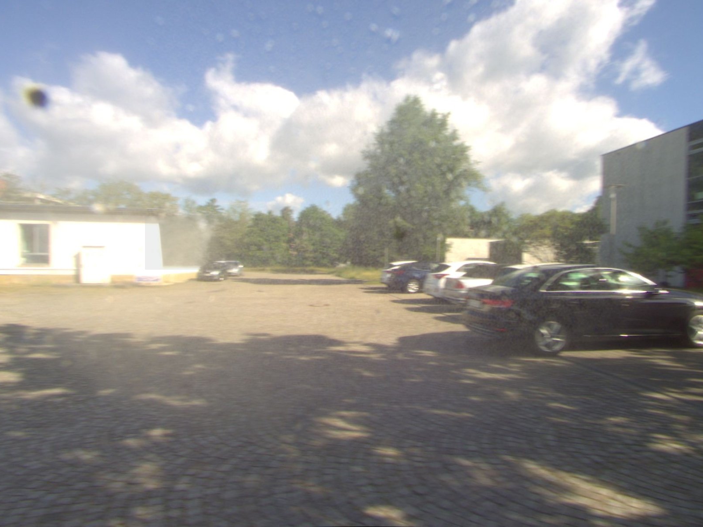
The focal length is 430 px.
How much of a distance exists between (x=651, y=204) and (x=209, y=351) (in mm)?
24697

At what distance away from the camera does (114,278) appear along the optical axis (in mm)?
25061

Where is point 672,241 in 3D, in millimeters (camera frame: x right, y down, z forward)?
(11516, -768, 15161)

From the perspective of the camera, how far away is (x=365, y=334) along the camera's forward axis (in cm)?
933

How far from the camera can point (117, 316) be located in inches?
497

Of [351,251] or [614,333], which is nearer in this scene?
[614,333]

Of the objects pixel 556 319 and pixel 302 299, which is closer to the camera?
pixel 556 319

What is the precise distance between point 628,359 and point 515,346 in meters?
1.82

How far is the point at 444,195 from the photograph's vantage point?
26.5 m

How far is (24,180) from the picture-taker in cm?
7197

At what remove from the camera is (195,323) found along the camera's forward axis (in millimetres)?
11360

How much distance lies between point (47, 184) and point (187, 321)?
250 ft

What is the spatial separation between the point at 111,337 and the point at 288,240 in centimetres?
7059

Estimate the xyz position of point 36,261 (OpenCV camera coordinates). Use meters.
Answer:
(-18.67, -0.14, 26.12)

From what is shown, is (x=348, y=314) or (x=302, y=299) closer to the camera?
(x=348, y=314)

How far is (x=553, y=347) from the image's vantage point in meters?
6.83

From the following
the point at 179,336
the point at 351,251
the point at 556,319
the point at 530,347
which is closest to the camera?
the point at 556,319

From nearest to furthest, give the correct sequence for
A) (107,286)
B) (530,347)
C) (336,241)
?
(530,347), (107,286), (336,241)

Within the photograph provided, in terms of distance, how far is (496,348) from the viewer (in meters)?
7.60

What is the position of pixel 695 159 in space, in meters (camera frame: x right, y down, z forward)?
(17.10, -4.97, 21.06)

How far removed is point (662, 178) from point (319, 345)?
2291cm

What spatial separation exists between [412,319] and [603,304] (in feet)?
17.4

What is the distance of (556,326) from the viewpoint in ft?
22.3
